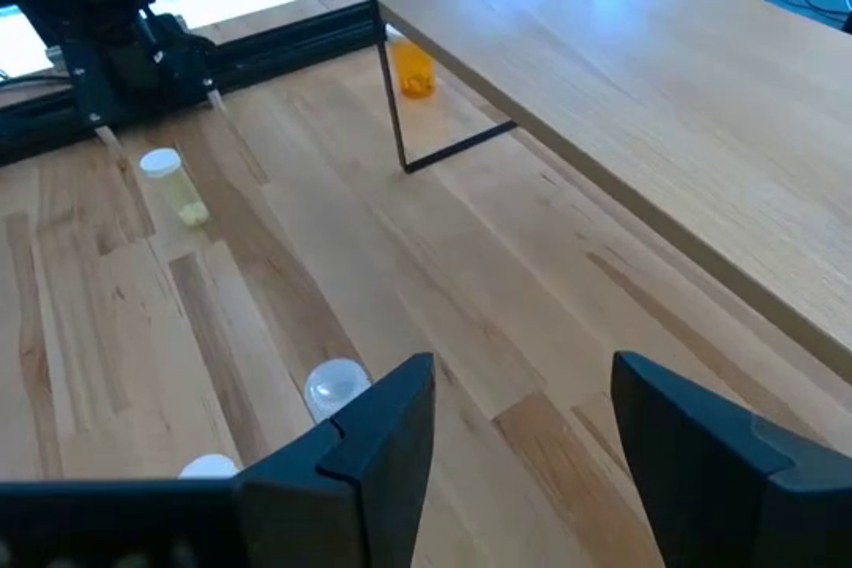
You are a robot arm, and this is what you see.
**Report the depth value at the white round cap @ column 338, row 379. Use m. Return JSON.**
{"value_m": 0.256}

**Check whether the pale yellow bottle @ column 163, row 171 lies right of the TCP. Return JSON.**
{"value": false}

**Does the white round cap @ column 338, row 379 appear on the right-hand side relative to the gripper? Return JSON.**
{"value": false}

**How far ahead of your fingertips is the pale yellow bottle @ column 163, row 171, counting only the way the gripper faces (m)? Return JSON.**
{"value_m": 0.279}

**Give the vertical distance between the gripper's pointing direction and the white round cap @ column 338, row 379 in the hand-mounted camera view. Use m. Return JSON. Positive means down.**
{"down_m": 0.077}

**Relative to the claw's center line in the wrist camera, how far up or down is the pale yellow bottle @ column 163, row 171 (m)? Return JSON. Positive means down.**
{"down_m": -0.005}

